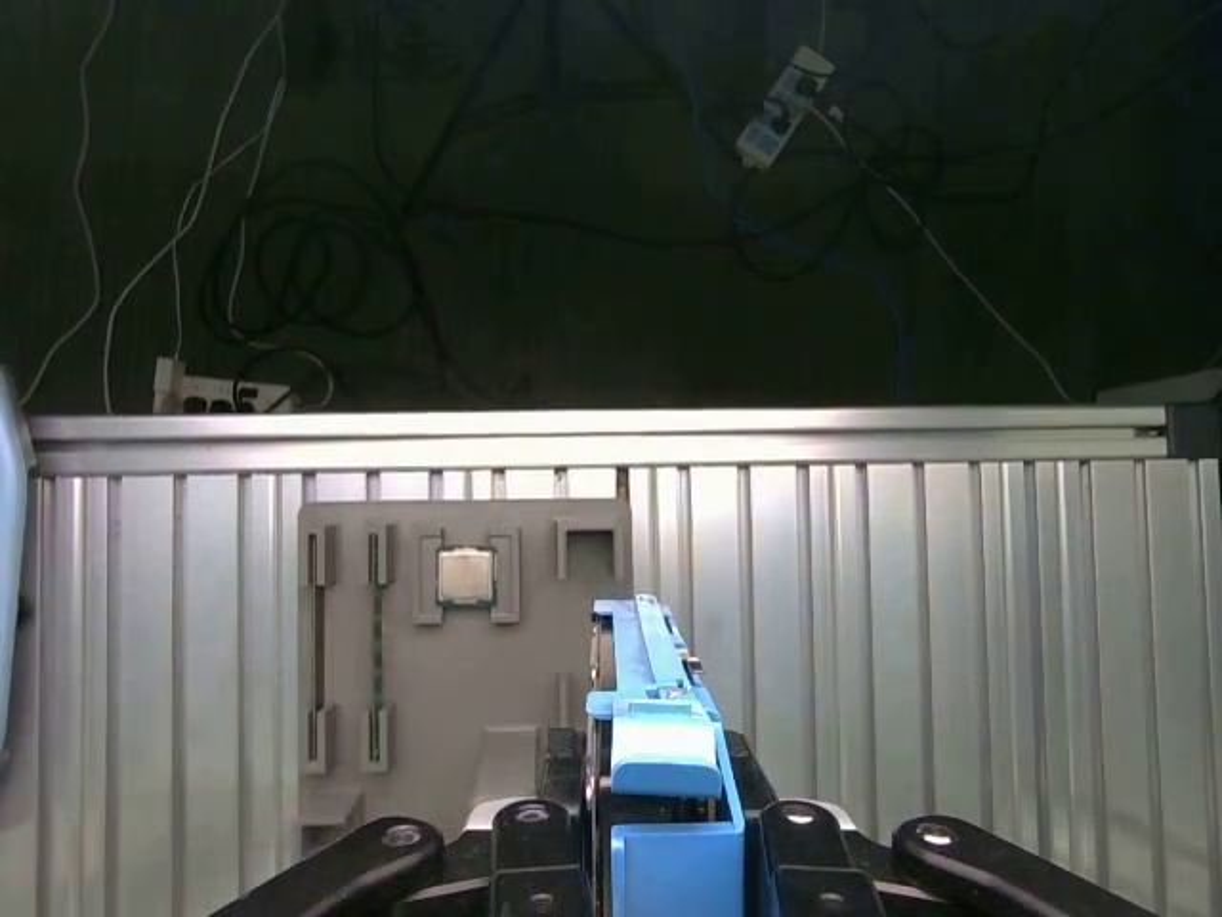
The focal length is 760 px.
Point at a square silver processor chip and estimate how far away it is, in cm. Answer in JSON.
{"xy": [464, 568], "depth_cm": 45.8}
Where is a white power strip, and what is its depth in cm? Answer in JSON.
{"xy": [180, 392], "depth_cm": 126.0}
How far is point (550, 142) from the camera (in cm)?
130.5
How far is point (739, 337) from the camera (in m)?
1.33
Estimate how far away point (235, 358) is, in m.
1.27
